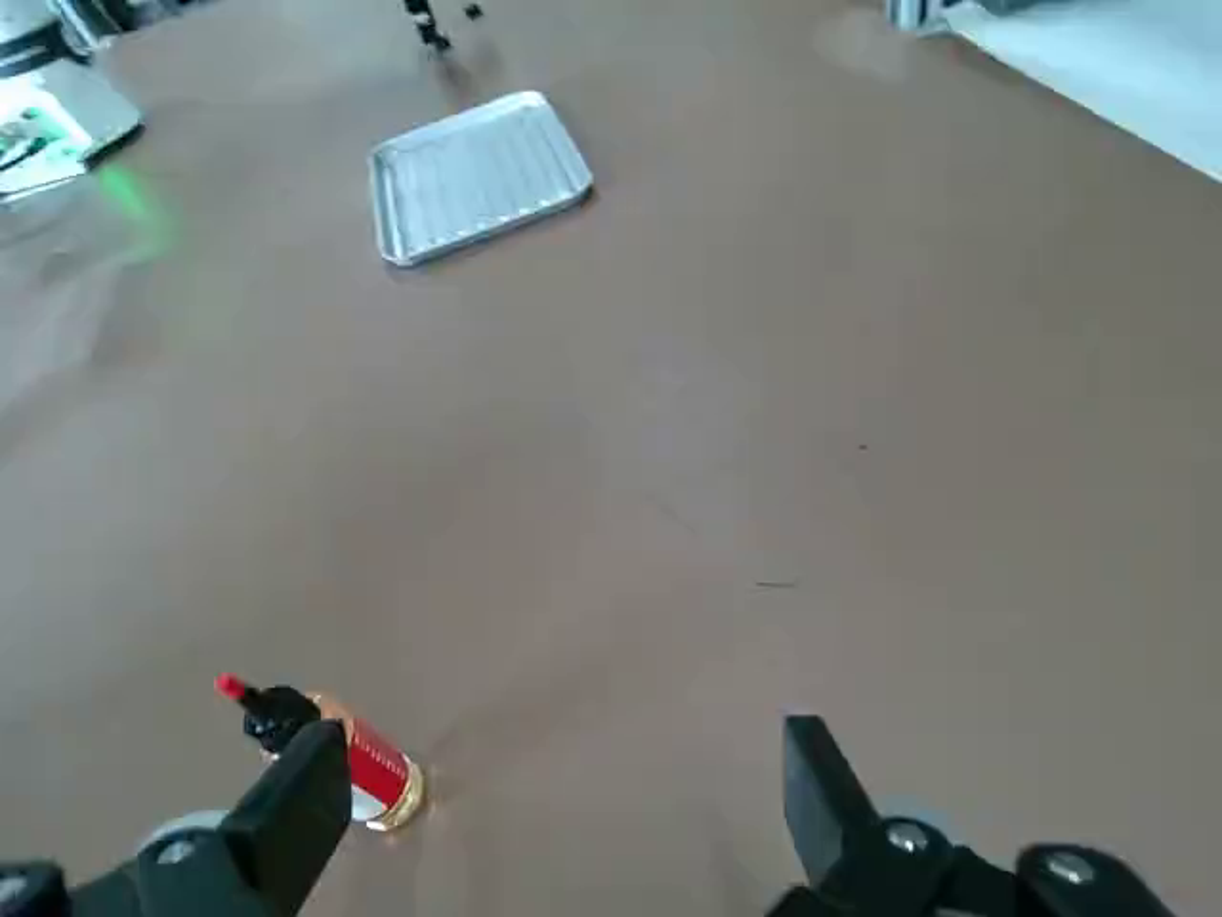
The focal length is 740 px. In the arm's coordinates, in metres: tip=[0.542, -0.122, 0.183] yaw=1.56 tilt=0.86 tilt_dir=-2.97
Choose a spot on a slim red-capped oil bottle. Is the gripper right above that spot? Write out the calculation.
Slim red-capped oil bottle: pixel (388, 782)
Going straight down, the gripper lands at: (696, 902)
Gap right in the picture ≈ -0.122 m
Gap up in the picture ≈ 0.044 m
Picture right, in the arm's axes = (cos(yaw), sin(yaw)) = (cos(1.56), sin(1.56)) = (0.011, 1.000)
Picture up, in the arm's axes = (-sin(yaw), cos(yaw)) = (-1.000, 0.011)
Move = gap right × picture right + gap up × picture up = -0.122 × (0.011, 1.000) + 0.044 × (-1.000, 0.011) = (-0.045, -0.122) m
Goal = tip + move = (0.542, -0.122) + (-0.045, -0.122) = (0.497, -0.244) m
Distance to move = √((-0.045)² + (-0.122)²) = 0.130 m
Lined up (within 0.02 m)? 0.130 ≥ 0.02, so no
